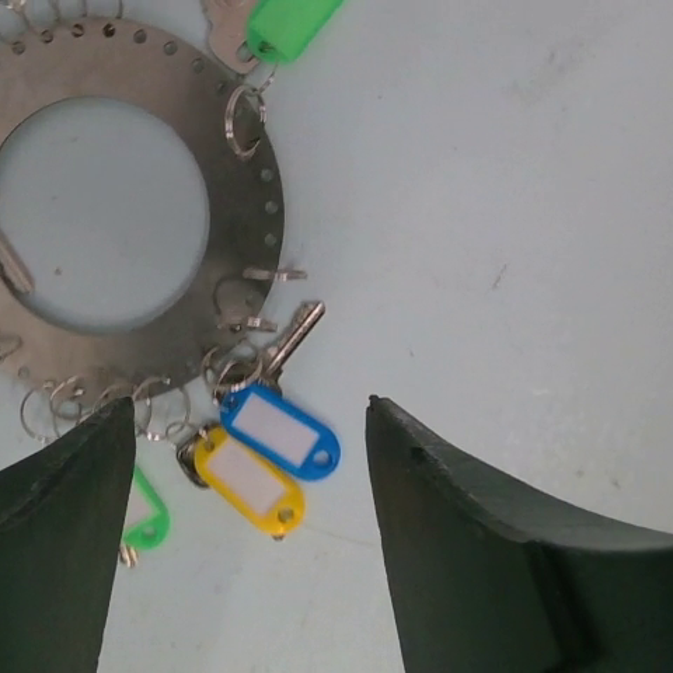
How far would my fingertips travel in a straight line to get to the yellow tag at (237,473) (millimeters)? 86 mm
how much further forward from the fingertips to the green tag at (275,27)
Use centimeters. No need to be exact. 13 cm
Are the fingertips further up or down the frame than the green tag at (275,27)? down
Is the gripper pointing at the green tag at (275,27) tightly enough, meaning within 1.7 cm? no
